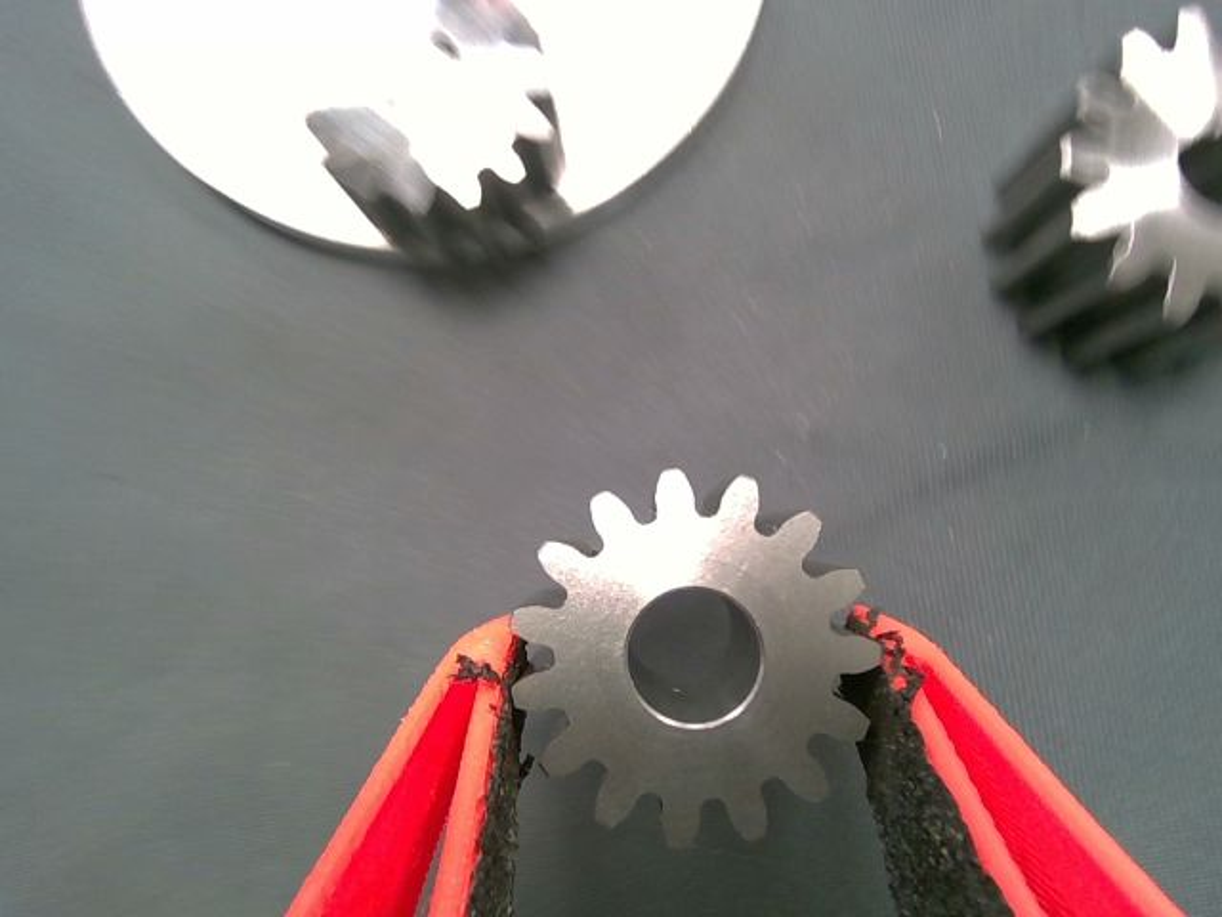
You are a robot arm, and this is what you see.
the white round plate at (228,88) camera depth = 156 mm
